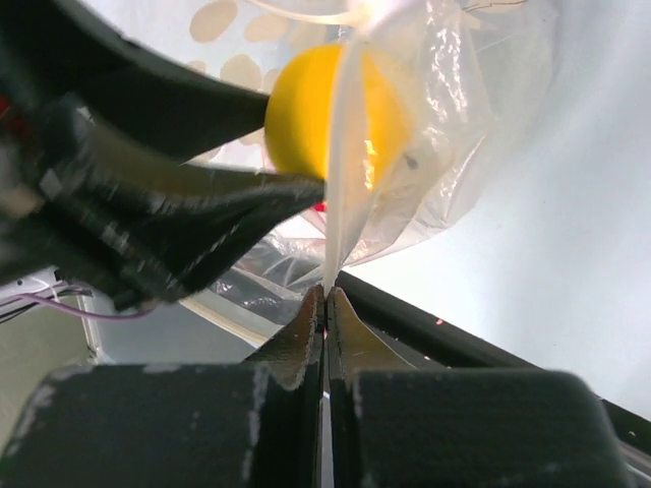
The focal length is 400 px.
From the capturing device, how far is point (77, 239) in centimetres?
11.8

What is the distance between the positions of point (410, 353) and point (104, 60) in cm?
32.8

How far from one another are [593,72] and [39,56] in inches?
10.41

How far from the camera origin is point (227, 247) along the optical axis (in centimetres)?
16.9

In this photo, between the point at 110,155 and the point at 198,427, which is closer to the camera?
the point at 198,427

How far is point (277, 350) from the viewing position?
0.086 metres

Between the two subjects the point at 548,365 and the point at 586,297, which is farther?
the point at 548,365

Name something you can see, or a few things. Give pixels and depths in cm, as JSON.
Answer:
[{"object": "fruit", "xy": [306, 107], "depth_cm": 18.0}]

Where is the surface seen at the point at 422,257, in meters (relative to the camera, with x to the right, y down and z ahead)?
(0.077, 0.016, 0.335)

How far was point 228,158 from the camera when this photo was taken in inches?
15.70

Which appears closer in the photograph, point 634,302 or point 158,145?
point 158,145

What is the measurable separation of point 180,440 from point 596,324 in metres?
0.314

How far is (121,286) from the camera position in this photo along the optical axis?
0.492 ft

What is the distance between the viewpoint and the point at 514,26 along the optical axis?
9.44 inches

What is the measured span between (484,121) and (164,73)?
203mm

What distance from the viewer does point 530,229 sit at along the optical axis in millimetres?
275

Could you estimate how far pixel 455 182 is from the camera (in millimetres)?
289

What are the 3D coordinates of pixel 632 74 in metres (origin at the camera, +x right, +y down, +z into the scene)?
(0.165, -0.090, 0.216)
